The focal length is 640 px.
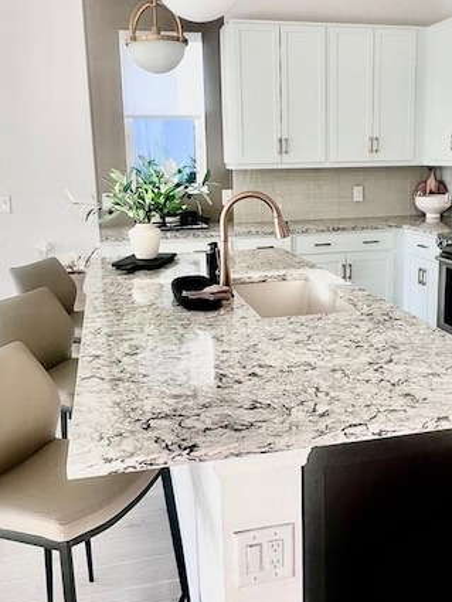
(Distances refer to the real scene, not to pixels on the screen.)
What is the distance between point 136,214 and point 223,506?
2.00m

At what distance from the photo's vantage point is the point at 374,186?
5.41m

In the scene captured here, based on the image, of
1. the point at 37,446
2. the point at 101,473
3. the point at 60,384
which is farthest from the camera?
the point at 60,384

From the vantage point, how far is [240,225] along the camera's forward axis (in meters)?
5.12

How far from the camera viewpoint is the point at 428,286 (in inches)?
180

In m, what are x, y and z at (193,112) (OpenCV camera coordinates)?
(-0.26, -1.55, 5.27)

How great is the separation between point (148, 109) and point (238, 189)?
96 centimetres

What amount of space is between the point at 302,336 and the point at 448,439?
1.89 ft

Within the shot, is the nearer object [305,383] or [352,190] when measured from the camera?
[305,383]

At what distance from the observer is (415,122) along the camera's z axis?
503 centimetres

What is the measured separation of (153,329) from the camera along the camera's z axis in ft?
6.88

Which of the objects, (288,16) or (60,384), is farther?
(288,16)

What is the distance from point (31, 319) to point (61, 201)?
106 inches

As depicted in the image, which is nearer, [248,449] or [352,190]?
[248,449]

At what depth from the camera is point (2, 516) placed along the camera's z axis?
1.58 m

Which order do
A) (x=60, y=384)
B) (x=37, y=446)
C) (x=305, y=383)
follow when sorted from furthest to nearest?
1. (x=60, y=384)
2. (x=37, y=446)
3. (x=305, y=383)

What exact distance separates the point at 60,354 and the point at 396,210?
370 cm

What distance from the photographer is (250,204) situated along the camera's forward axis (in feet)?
17.1

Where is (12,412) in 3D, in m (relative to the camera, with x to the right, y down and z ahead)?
(-0.57, 0.30, 1.80)

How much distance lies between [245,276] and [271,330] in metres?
0.87

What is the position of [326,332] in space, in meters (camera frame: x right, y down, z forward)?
(0.31, 0.09, 1.93)

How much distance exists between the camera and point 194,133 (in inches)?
208

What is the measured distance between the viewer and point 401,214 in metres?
5.51
